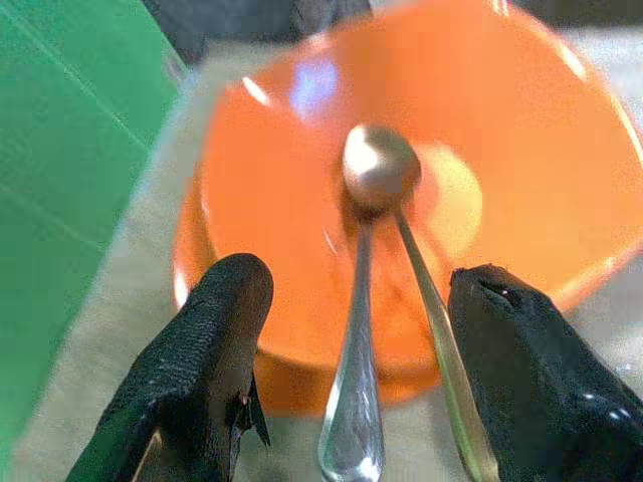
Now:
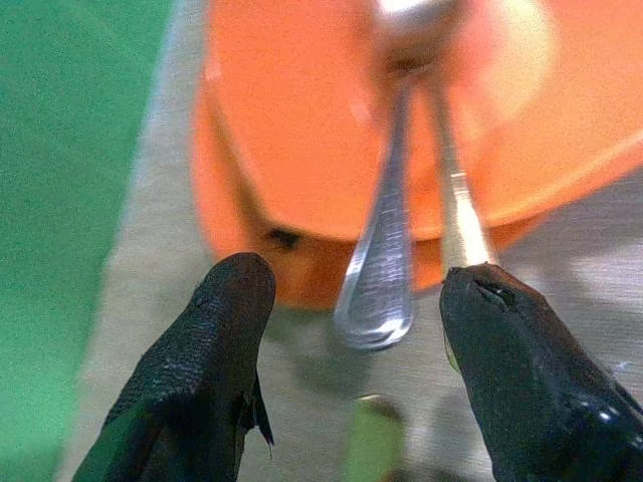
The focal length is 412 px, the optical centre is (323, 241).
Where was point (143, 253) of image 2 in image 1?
[108, 322]
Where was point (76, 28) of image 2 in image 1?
[88, 108]
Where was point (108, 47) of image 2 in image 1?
[113, 126]
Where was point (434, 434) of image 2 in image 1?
out of view
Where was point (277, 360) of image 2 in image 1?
hidden
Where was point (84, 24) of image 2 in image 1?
[96, 105]
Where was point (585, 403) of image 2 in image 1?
on the gripper
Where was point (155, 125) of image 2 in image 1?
[142, 198]
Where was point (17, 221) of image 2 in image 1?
out of view
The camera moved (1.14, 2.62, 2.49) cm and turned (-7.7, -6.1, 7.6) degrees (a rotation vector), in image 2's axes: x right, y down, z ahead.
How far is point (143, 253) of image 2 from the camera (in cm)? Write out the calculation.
Same point in image 1: (108, 322)
Lens distortion: small
With the camera's turn undone = (108, 322) rotated by (7.7, 6.1, -7.6) degrees = (173, 286)
Disparity in y = 286 - 253 = 33 px
Pixels from centre = 286 - 241 = 45 px
Depth = (focal length * move down - pixels from centre * move ahead) / disparity = (412 * 2.62 - 45 * 2.49) / 33 = (1079.44 - 112.05) / 33 = 967.39 / 33 = 29.3 cm
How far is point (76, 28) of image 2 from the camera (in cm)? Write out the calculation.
Same point in image 1: (88, 108)
Lens distortion: small
With the camera's turn undone = (88, 108) rotated by (7.7, 6.1, -7.6) degrees = (115, 83)
Disparity in y = 83 - 28 = 55 px
Pixels from centre = 83 - 241 = -158 px
Depth = (focal length * move down - pixels from centre * move ahead) / disparity = (412 * 2.62 - (-158) * 2.49) / 55 = (1079.44 - (-393.42)) / 55 = 1472.86 / 55 = 26.8 cm
